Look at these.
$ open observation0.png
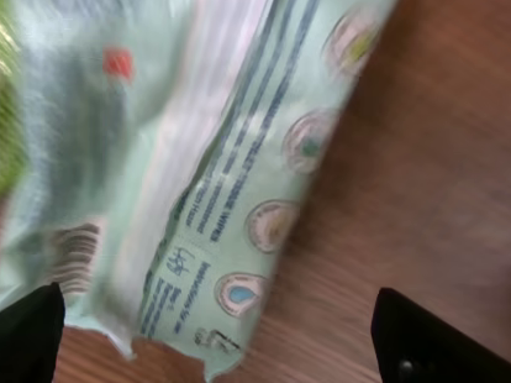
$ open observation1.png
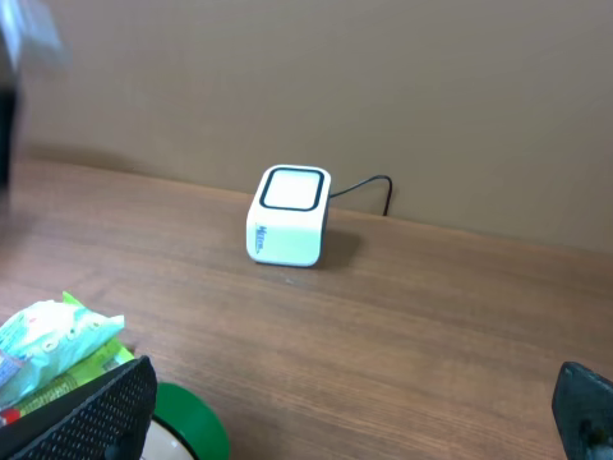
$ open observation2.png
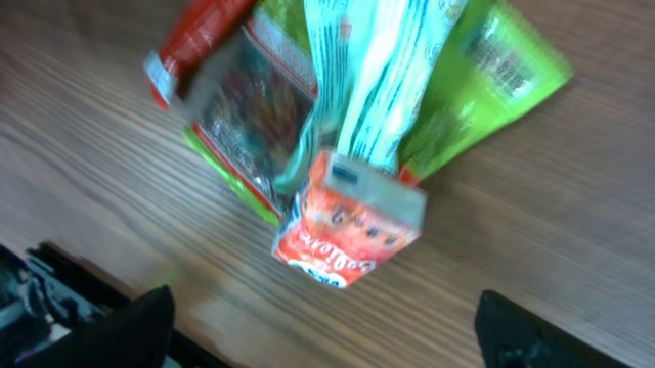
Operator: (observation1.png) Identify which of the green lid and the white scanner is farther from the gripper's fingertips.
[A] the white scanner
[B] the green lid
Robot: [A]
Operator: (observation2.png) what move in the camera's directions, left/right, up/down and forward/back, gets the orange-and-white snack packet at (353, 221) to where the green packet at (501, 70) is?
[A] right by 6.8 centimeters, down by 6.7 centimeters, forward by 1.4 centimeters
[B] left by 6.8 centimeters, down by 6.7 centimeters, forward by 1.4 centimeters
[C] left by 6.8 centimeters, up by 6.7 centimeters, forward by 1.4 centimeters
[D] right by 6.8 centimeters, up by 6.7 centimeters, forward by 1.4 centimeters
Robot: [D]
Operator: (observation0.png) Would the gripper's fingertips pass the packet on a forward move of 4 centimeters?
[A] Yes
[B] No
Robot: [A]
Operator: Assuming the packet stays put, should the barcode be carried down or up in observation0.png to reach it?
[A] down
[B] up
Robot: [B]
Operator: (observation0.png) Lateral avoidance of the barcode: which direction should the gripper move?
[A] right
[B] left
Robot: [A]
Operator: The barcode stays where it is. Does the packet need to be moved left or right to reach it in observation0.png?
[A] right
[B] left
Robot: [B]
